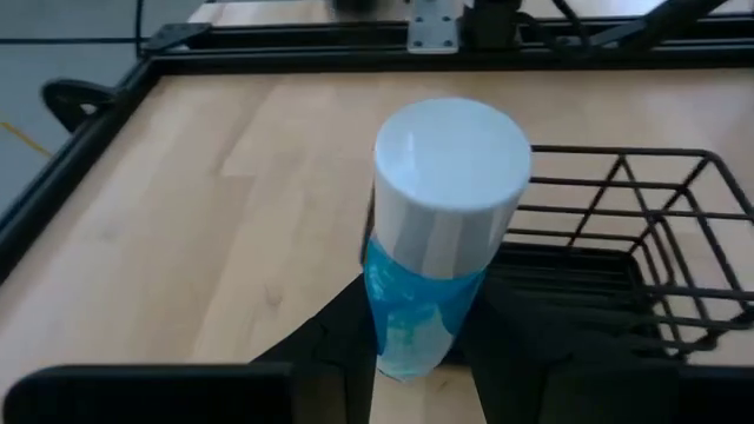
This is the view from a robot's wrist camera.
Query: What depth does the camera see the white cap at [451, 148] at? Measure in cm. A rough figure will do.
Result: 6
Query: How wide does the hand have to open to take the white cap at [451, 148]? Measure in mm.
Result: 21
